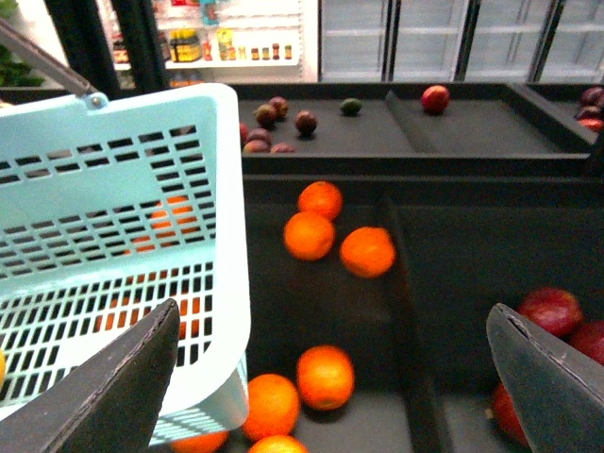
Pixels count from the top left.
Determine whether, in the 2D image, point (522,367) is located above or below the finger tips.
below

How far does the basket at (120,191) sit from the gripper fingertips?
~14.1 inches

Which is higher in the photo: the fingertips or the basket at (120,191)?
the basket at (120,191)

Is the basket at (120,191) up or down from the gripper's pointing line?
down

